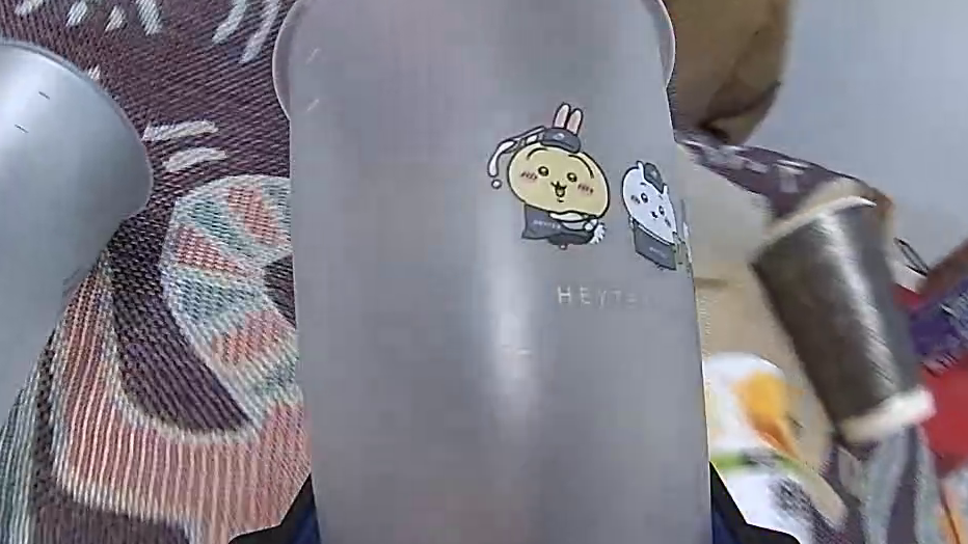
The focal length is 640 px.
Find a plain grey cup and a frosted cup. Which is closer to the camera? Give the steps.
Plain grey cup: at (11, 192), depth ≈ 13.7 cm
Frosted cup: at (502, 347), depth ≈ 8.5 cm
Comparison: 8.5 < 13.7
Answer: frosted cup
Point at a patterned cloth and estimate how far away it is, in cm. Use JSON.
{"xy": [150, 441], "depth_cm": 18.6}
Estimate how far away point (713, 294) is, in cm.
36.9
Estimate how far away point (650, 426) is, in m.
0.091
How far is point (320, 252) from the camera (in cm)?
9.7
